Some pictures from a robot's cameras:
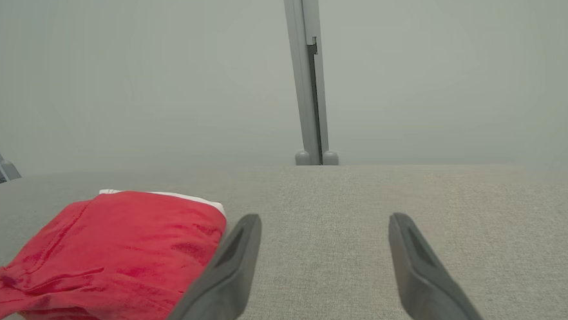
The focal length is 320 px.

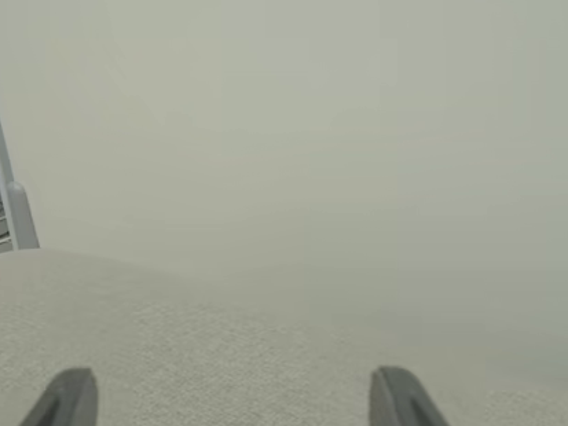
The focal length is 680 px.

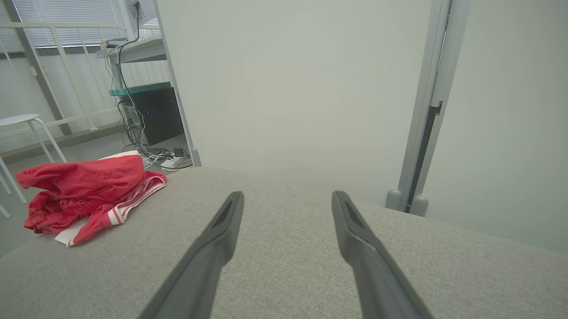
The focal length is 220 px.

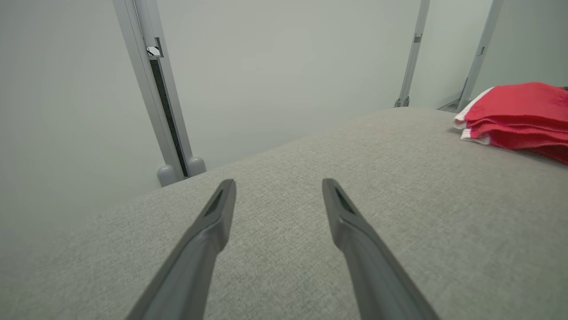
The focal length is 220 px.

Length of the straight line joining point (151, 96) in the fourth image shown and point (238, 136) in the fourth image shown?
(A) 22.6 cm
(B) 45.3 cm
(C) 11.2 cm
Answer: (A)
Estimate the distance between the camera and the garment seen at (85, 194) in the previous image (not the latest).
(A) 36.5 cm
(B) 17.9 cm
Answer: (A)
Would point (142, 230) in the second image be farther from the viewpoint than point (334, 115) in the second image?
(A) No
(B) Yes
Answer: (B)
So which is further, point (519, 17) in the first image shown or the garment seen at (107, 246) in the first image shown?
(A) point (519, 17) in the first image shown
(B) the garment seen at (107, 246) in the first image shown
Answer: (A)
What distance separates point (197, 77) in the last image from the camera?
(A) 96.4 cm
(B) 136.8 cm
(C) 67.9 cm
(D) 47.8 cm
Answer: (D)
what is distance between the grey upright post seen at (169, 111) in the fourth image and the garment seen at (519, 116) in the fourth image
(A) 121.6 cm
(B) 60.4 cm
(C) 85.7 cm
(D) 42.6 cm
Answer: (B)
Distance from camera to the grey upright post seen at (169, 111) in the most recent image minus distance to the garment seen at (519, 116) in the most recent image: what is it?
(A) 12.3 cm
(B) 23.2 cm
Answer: (B)
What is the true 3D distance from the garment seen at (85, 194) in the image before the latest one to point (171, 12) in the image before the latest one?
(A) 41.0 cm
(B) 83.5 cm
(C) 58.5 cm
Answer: (B)
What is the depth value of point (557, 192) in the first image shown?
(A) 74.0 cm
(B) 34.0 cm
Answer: (B)
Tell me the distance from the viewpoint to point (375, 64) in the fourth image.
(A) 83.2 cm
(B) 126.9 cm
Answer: (A)
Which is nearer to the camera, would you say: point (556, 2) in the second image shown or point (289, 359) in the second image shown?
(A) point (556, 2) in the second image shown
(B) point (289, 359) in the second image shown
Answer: (B)
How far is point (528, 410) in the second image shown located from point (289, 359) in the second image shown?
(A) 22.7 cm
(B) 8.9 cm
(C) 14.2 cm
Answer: (C)
